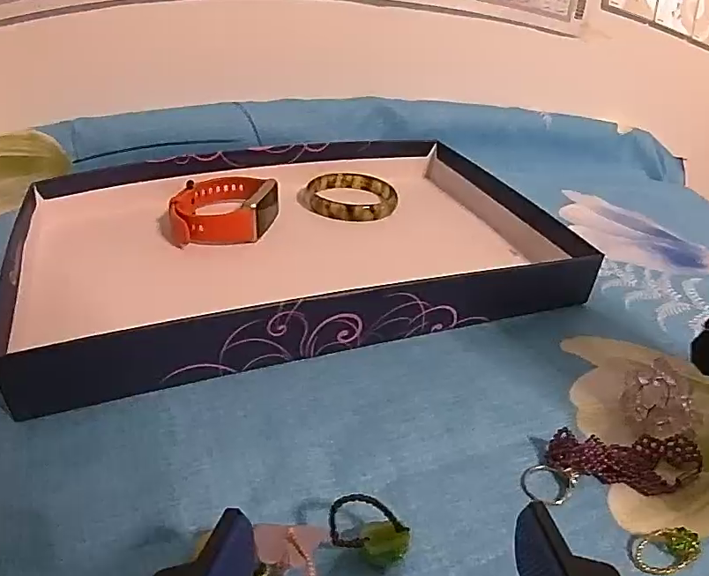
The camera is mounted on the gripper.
camera distance: the spot at pixel <149, 270> less than the spot at pixel <637, 259>?
Yes.
camera distance: the spot at pixel <390, 47> less than the spot at pixel <286, 441>?
No.
camera distance: the spot at pixel <478, 408> less than the spot at pixel <503, 484>?
No.
What distance separates the spot at pixel <59, 289> from the camera (m)? Use a full sentence.
The camera's distance to the spot at pixel <59, 289> comes out to 0.252 m.
How far is the spot at pixel <503, 484> from the spot at pixel <478, 408> (m)? Use a full sentence.
The spot at pixel <503, 484> and the spot at pixel <478, 408> are 0.039 m apart.
